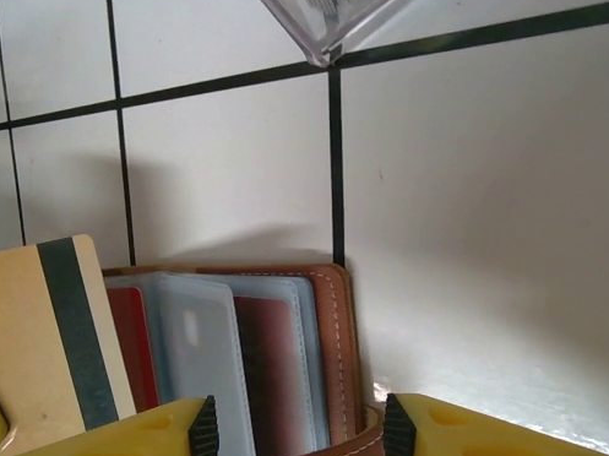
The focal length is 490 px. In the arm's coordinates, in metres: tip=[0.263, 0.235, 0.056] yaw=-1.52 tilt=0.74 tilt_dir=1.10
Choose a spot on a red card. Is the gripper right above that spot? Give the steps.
Red card: pixel (125, 299)
Where the gripper would land: (405, 354)
Offset right in the picture ≈ -0.104 m
Offset up in the picture ≈ 0.005 m
Picture right, in the arm's axes = (cos(yaw), sin(yaw)) = (cos(-1.52), sin(-1.52)) = (0.051, -0.999)
Picture up, in the arm's axes = (-sin(yaw), cos(yaw)) = (0.999, 0.051)
Move = offset right · picture right + offset up · picture up = -0.104 · (0.051, -0.999) + 0.005 · (0.999, 0.051) = (0.000, 0.104) m
Target = tip + move = (0.263, 0.235) + (0.000, 0.104) = (0.263, 0.339) m
Distance to move = √(0.000² + 0.104²) = 0.104 m
Lined up (within 0.02 m)? 0.104 ≥ 0.02, so no
